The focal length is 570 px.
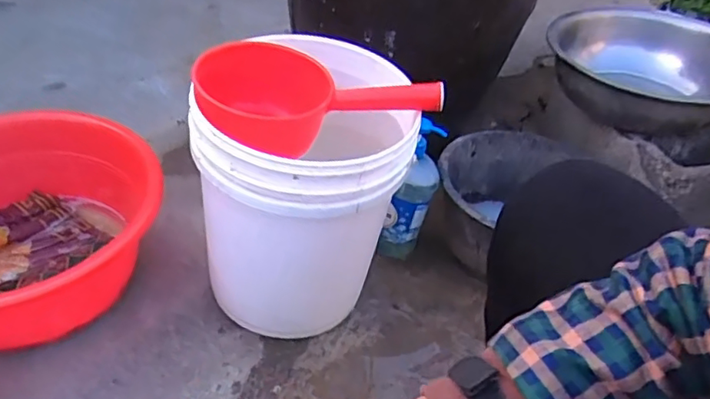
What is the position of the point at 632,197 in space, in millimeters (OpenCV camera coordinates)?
(207, -1, 451)

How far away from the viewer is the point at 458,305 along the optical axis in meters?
0.981

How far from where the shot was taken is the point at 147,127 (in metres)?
1.296

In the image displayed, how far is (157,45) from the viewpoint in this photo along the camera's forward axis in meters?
1.500

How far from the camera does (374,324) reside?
937mm

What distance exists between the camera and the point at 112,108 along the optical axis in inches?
52.07

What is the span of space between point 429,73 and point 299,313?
19.89 inches

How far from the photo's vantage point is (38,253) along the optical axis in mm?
889

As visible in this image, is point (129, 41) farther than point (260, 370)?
Yes

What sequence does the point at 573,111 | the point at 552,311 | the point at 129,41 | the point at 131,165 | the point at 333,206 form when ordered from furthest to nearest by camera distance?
the point at 129,41 → the point at 573,111 → the point at 131,165 → the point at 333,206 → the point at 552,311

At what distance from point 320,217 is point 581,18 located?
0.758 m

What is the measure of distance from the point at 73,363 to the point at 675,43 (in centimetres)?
117.2

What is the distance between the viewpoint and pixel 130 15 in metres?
1.600

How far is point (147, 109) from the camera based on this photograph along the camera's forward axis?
1338 millimetres

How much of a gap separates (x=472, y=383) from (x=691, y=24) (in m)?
1.075

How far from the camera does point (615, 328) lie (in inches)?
13.41

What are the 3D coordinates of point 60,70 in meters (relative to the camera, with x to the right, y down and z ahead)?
(-0.745, -0.326, 1.389)

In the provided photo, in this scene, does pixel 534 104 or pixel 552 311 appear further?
pixel 534 104

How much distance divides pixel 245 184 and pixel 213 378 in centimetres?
32.4

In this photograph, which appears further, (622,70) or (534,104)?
(534,104)

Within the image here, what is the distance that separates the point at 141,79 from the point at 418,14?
0.773 metres

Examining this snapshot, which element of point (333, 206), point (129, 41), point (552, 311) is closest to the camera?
point (552, 311)

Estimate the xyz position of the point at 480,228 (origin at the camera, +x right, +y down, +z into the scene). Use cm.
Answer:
(19.3, 4.5, 91.2)
